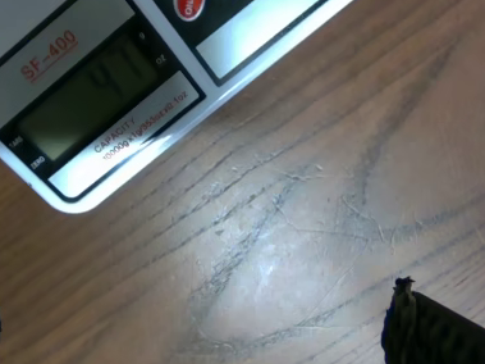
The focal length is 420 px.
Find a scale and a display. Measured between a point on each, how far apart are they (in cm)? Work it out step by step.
Scale: pixel (83, 44), depth ≈ 14.3 cm
Display: pixel (97, 92), depth ≈ 14.9 cm
Gap in the image plane ≈ 1.6 cm
Depth gap = 14.9 - 14.3 = 0.6 cm
Straight-line distance = sqrt(gap in the image plane^2 + depth gap^2) = sqrt(1.6^2 + 0.6^2) = 1.7 cm
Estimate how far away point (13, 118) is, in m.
0.15
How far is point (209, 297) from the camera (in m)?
0.20
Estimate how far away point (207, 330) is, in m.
0.20
